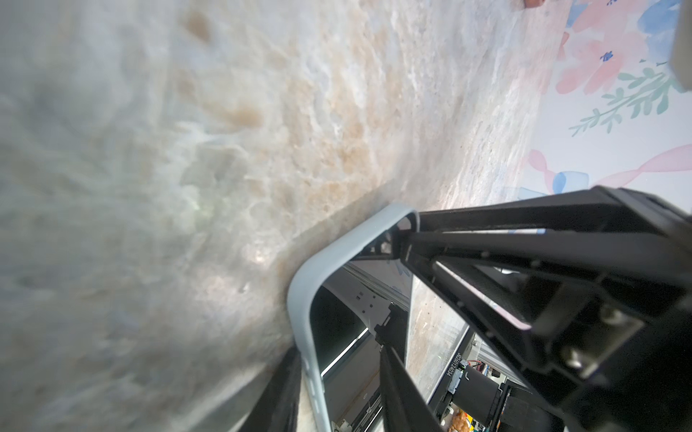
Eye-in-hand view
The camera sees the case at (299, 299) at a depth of 81 mm.
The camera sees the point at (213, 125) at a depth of 54 mm.
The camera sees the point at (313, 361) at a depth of 92 mm.
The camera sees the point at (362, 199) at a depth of 102 mm.
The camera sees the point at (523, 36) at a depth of 209 mm.
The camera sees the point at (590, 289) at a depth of 75 mm.
